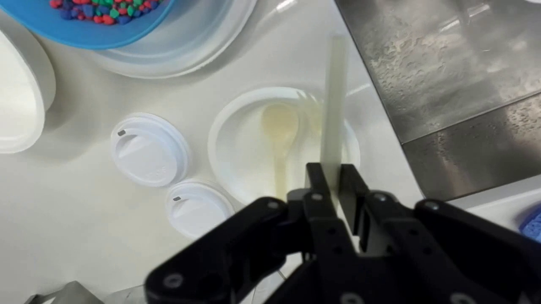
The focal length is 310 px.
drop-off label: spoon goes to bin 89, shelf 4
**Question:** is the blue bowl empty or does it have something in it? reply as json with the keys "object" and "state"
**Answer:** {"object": "blue bowl", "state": "has something in it"}

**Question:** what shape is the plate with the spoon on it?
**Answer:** the plate is round.

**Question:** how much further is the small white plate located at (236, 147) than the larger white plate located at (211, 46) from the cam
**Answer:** ~6.6cm.

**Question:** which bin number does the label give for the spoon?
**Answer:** the label says bin 89.

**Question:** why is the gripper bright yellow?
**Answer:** it isn't, it's black

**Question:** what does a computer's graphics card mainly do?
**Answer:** renders images for the display

